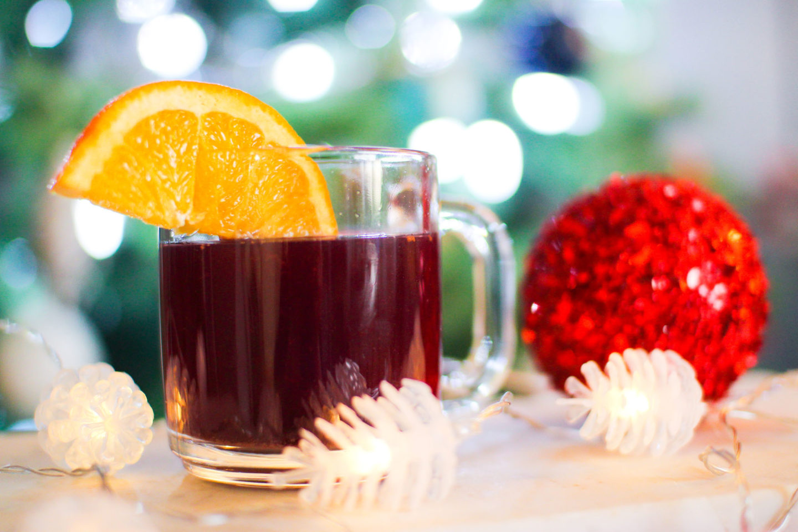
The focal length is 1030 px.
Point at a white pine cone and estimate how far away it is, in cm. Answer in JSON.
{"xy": [638, 402], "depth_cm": 29.5}
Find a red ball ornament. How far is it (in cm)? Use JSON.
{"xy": [645, 282], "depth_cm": 31.2}
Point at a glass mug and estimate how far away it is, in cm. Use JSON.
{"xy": [322, 312], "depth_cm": 27.6}
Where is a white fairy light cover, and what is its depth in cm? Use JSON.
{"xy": [379, 452], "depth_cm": 25.6}
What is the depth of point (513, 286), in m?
0.347
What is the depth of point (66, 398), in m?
0.285
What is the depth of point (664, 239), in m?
0.314
